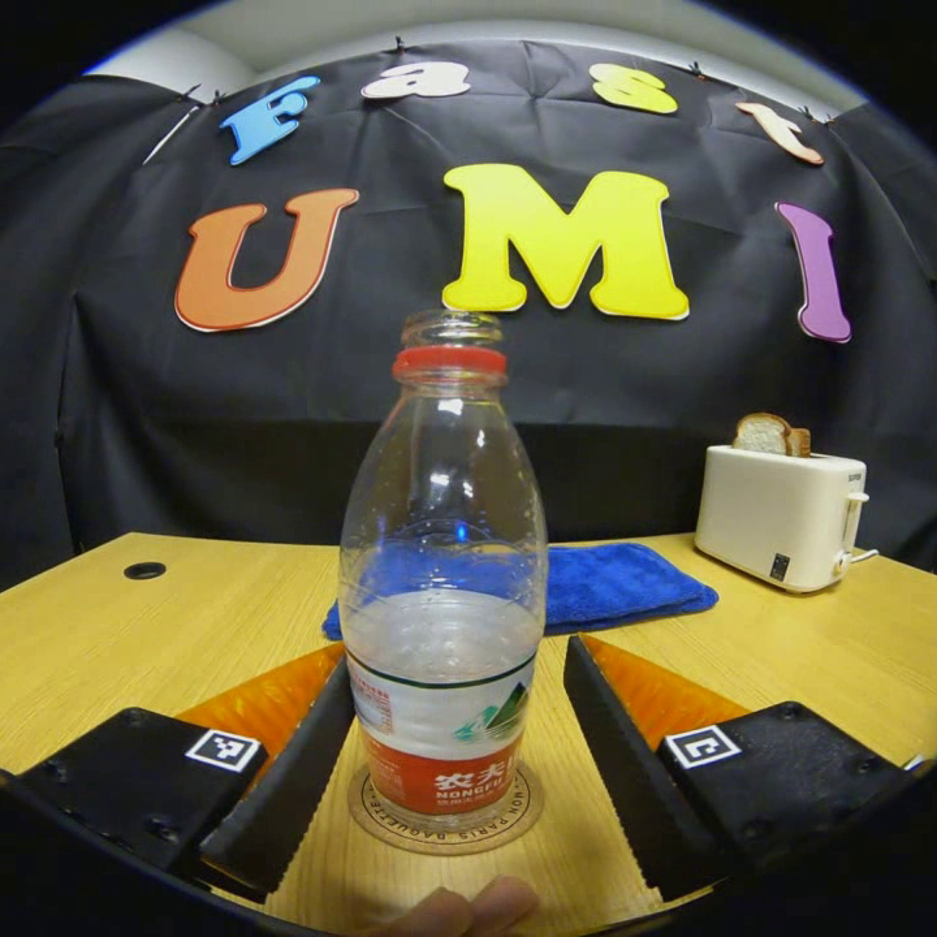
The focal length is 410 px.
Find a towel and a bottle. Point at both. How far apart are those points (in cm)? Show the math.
Towel: at (614, 583), depth ≈ 34.0 cm
Bottle: at (441, 531), depth ≈ 9.5 cm
Difference in the image plane ≈ 16.3 cm
Depth difference = 34.0 − 9.5 = 24.5 cm
Straight-line distance = √(difference in the image plane² + depth difference²) = √(16.3² + 24.5²) = 29.4 cm
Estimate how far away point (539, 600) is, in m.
0.107
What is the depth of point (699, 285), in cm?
47.7
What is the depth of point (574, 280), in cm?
47.7
